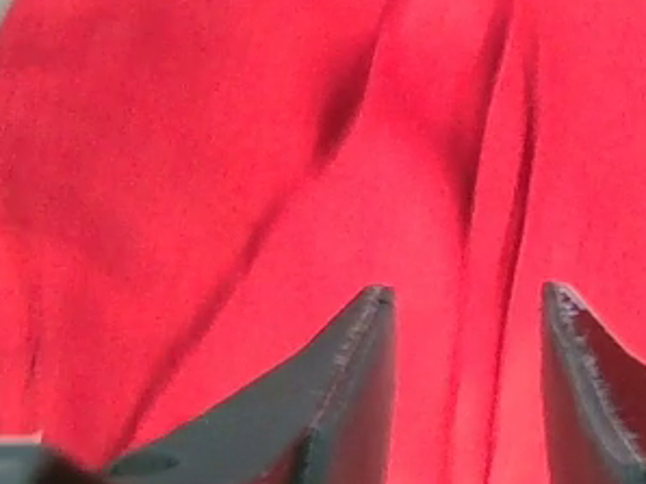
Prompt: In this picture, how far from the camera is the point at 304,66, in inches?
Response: 8.2 inches

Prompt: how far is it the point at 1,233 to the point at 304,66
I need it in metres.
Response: 0.083 metres

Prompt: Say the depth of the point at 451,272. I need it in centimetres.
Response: 22.2 centimetres

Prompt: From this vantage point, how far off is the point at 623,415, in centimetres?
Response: 8.5 centimetres

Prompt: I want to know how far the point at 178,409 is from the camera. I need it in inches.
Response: 9.1 inches

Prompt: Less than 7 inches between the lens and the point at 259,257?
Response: No

